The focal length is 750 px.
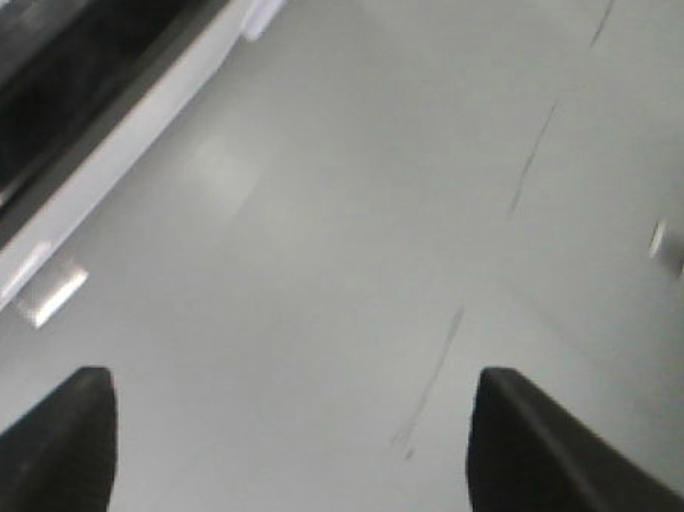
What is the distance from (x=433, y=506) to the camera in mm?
1177

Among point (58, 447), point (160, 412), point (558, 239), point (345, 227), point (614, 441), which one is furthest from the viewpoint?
point (558, 239)

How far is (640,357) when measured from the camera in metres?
1.62

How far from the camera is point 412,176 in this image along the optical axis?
1424mm

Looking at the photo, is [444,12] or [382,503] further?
[444,12]

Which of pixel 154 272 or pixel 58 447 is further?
pixel 154 272

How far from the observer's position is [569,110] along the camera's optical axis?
1744 mm

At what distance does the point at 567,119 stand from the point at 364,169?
61.2 cm

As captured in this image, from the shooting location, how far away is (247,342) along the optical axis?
1117 millimetres

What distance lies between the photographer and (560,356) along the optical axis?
1.48m

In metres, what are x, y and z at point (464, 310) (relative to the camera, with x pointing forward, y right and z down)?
(1.395, 0.223, 0.100)

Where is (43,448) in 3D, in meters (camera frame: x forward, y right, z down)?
(0.087, -0.035, 0.023)

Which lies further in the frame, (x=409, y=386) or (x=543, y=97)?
(x=543, y=97)

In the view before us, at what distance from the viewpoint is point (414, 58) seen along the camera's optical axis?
1.54 meters

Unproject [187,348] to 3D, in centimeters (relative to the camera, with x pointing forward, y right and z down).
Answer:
(107.3, -22.2, 13.3)

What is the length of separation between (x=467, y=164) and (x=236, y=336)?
2.109 feet

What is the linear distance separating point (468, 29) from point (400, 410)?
34.43 inches

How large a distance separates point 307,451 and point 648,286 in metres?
0.98

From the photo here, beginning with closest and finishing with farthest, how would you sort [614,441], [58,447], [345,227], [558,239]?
[58,447] → [614,441] → [345,227] → [558,239]

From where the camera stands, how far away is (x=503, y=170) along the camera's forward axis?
155.4 cm

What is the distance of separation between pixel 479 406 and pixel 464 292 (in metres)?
1.30

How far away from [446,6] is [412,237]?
1.901ft

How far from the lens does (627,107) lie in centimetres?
188.2
